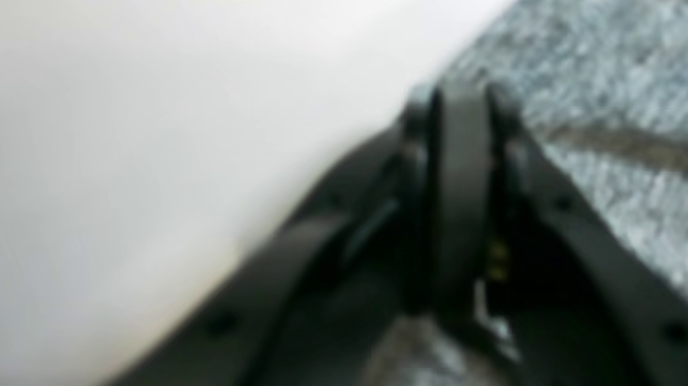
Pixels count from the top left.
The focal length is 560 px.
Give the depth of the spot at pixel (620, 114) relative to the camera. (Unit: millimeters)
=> 116 mm
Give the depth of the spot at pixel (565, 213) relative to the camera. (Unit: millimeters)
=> 80 mm
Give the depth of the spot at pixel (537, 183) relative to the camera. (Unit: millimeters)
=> 87 mm
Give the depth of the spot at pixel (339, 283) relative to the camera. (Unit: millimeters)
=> 80 mm
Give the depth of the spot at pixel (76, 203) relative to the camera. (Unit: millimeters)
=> 135 mm
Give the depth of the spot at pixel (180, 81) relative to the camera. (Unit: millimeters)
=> 131 mm
